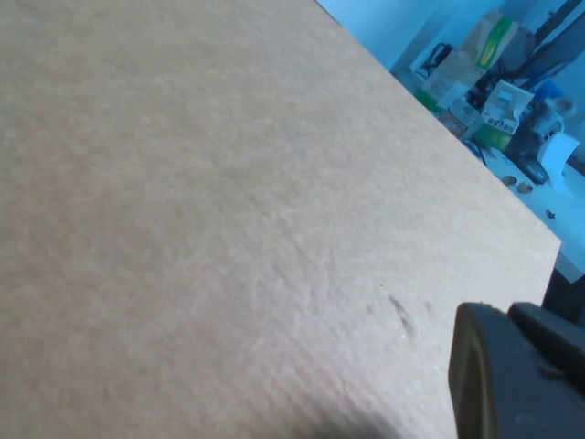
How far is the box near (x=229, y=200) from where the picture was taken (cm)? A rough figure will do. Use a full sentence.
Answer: Relative to the camera, the box near (x=229, y=200) sits at a depth of 14 cm.
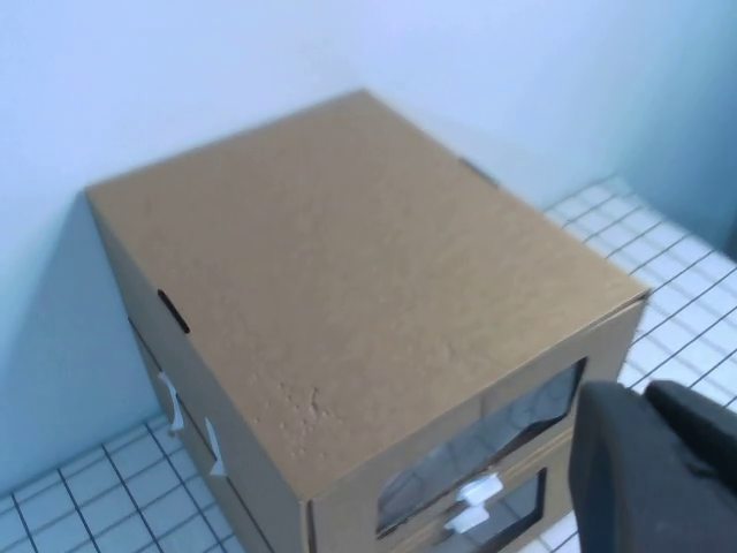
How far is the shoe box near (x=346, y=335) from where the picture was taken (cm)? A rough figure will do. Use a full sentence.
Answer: Relative to the camera, the shoe box near (x=346, y=335) sits at a depth of 48 cm.
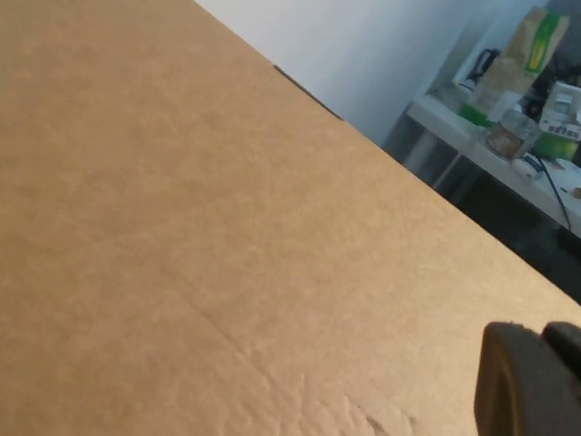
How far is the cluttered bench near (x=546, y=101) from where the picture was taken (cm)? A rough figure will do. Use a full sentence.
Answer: Relative to the camera, the cluttered bench near (x=546, y=101) sits at a depth of 148 cm.
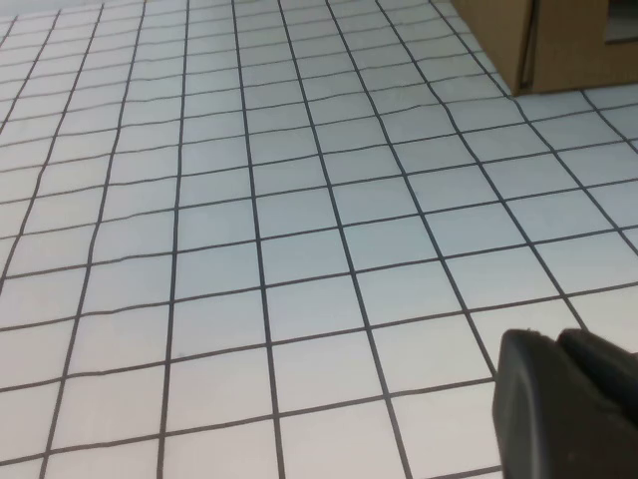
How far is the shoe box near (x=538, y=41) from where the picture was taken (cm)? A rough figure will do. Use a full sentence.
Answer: Relative to the camera, the shoe box near (x=538, y=41) sits at a depth of 40 cm.
